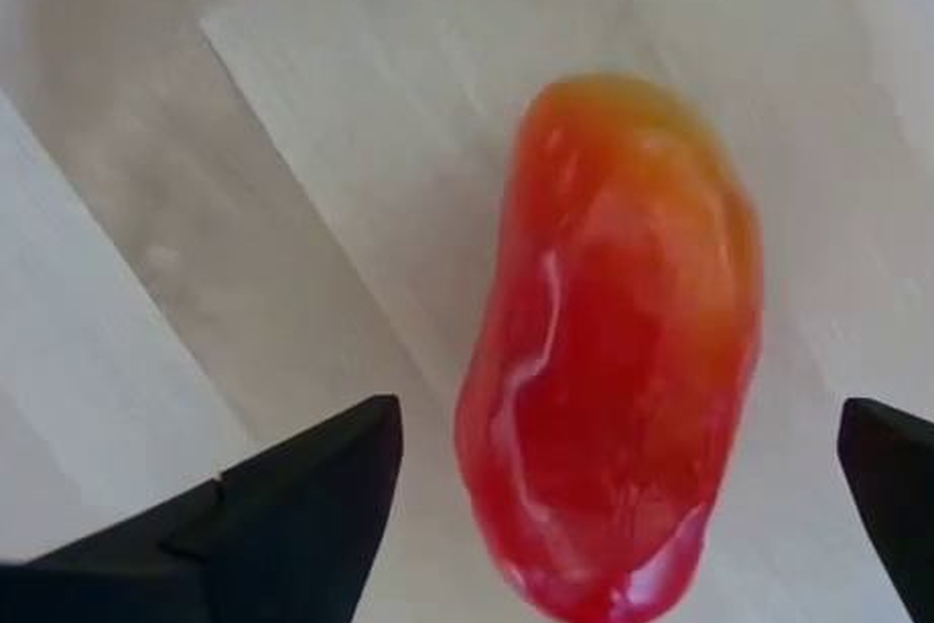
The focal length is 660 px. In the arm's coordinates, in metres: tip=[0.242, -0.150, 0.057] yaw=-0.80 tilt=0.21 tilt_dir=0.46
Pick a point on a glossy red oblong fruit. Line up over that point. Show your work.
Glossy red oblong fruit: at (616, 352)
Where the gripper would land: (617, 403)
Gap right in the picture ≈ 0.000 m
Gap up in the picture ≈ 0.010 m
Picture right, in the arm's axes = (cos(yaw), sin(yaw)) = (cos(-0.80), sin(-0.80)) = (0.697, -0.717)
Picture up, in the arm's axes = (-sin(yaw), cos(yaw)) = (0.717, 0.697)
Move = gap right * picture right + gap up * picture up = 0.000 * (0.697, -0.717) + 0.010 * (0.717, 0.697) = (0.007, 0.007) m
New position = tip + move = (0.242, -0.150) + (0.007, 0.007) = (0.249, -0.143) m
Distance to move = sqrt(0.007^2 + 0.007^2) = 0.010 m
Lined up before the move (within 0.02 m)? 0.010 < 0.02, so yes
